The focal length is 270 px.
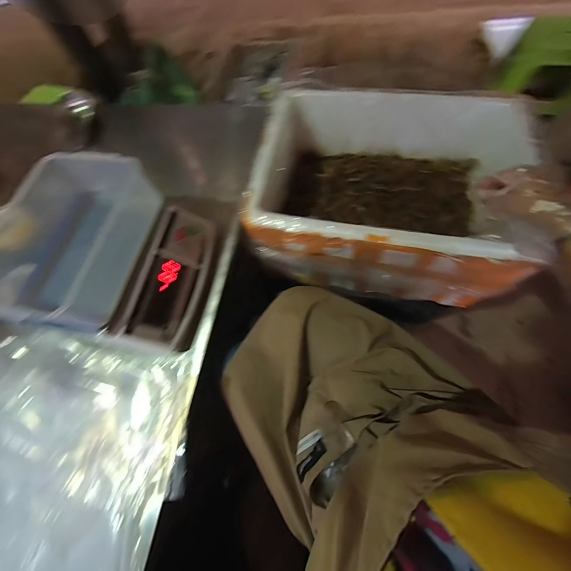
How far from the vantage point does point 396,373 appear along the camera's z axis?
0.456 meters

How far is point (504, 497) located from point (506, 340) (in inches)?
40.43

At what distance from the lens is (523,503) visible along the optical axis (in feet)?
0.522

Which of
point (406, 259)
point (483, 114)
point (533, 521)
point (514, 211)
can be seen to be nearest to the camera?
point (533, 521)

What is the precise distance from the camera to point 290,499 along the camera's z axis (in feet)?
1.383

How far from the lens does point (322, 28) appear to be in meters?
1.744

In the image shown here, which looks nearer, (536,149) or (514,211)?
(514,211)

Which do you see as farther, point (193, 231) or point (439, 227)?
point (439, 227)

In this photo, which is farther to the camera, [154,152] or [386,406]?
[154,152]

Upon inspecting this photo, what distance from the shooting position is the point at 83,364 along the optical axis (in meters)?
0.471

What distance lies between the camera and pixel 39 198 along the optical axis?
626mm

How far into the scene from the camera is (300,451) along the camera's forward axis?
42.8cm

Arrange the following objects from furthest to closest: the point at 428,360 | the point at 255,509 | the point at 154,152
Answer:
the point at 154,152
the point at 255,509
the point at 428,360

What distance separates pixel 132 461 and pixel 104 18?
7.024 feet

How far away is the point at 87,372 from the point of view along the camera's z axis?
1.524 feet

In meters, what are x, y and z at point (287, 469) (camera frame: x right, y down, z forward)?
(0.003, 0.290, 0.434)

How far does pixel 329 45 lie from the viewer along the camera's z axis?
1735 millimetres

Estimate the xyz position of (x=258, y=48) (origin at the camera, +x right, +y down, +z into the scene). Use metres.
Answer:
(-0.143, -1.273, 1.408)

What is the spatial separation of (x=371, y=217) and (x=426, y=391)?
488mm

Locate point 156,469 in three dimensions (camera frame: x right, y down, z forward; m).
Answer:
(-0.199, 0.281, 0.417)

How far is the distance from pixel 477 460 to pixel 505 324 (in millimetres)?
1025

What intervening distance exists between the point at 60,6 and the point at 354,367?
1802mm

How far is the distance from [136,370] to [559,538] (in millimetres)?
522
